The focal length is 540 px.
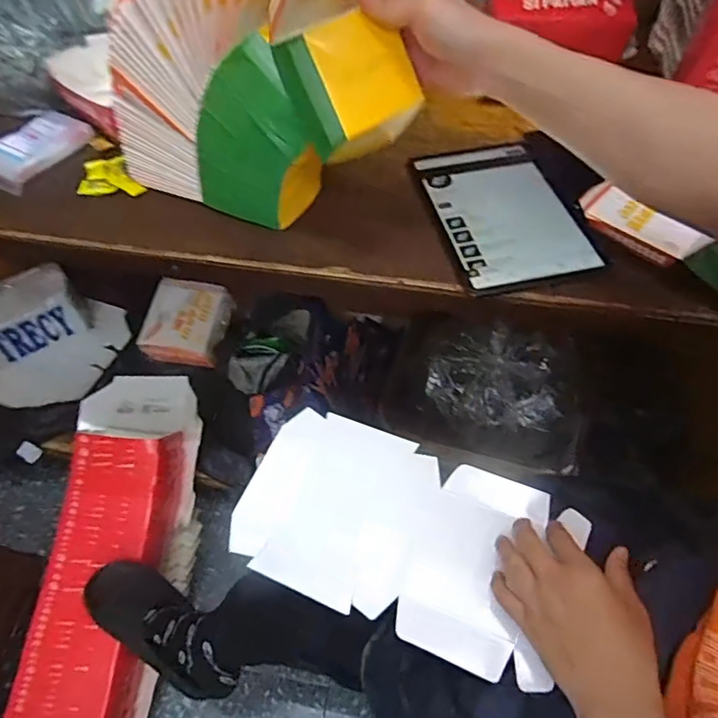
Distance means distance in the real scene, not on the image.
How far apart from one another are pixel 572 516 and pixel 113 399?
1.006 m

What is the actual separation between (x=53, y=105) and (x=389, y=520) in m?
0.759

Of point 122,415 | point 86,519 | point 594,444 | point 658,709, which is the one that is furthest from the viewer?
point 122,415

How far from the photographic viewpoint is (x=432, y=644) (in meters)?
0.470

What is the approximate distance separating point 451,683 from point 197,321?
3.169 ft

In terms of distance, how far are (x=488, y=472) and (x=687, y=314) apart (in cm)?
25.8

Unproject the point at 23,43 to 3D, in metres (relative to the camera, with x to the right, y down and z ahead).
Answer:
(-0.463, -0.435, 0.757)

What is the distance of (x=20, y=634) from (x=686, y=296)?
4.403 ft

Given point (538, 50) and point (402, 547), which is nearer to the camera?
point (538, 50)

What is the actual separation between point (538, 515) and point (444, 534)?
93mm

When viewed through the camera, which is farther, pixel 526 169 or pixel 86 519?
pixel 86 519

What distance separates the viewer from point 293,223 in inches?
24.93

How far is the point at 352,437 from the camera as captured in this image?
0.575 m

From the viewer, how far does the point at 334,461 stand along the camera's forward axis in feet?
1.850

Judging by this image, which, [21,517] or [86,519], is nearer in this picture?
[86,519]

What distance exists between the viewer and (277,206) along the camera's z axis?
1.997 ft

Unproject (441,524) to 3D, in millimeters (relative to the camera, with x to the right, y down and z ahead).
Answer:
(83, 165, 529)

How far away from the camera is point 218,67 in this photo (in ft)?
1.688

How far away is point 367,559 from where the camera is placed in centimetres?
51.5

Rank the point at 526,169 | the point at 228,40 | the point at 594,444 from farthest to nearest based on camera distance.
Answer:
the point at 594,444, the point at 526,169, the point at 228,40

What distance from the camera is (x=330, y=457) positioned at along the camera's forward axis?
56.6cm

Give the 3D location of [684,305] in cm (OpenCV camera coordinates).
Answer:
(33.1, -5.3, 54.8)

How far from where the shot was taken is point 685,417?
0.858 m
